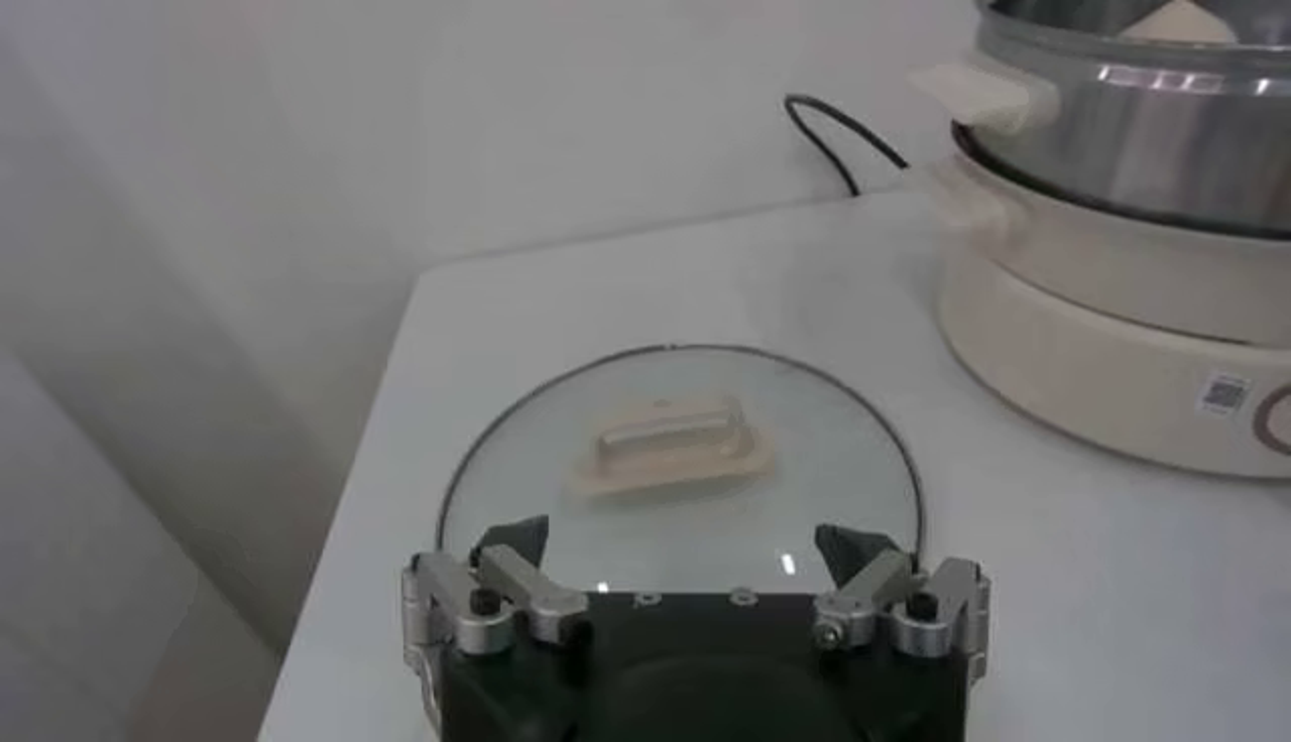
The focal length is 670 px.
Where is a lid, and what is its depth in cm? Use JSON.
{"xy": [688, 452], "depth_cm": 37.3}
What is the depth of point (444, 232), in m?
0.654
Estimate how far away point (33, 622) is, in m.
0.494
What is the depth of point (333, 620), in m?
0.366
